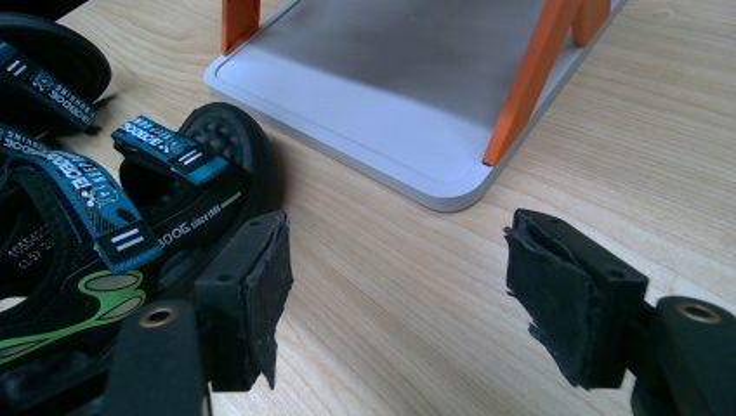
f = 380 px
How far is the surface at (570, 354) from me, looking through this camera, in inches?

3.0

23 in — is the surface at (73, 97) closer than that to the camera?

Yes

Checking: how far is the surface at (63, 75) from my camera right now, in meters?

0.292

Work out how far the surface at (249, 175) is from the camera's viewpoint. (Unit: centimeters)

20.0

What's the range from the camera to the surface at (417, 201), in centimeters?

20.4

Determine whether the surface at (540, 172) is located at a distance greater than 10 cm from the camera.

Yes

